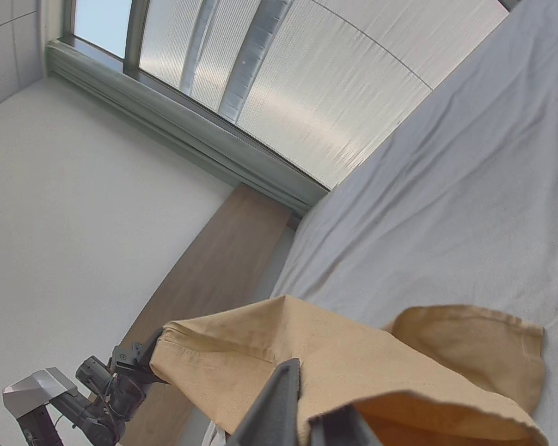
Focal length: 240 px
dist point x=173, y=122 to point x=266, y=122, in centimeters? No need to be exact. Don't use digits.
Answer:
Fifty-seven centimetres.
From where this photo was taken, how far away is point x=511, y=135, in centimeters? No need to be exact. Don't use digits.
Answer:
Twenty-nine centimetres.
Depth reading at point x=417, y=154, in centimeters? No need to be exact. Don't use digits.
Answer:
Sixty-one centimetres.
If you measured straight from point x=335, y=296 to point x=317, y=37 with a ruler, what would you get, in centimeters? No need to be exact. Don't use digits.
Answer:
One hundred thirteen centimetres.
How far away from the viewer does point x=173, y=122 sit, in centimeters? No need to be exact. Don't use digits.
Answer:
One hundred thirty-six centimetres.
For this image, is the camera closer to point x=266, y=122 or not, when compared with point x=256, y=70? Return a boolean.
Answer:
False
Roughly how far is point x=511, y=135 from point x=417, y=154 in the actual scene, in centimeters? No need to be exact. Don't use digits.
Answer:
Thirty-two centimetres.
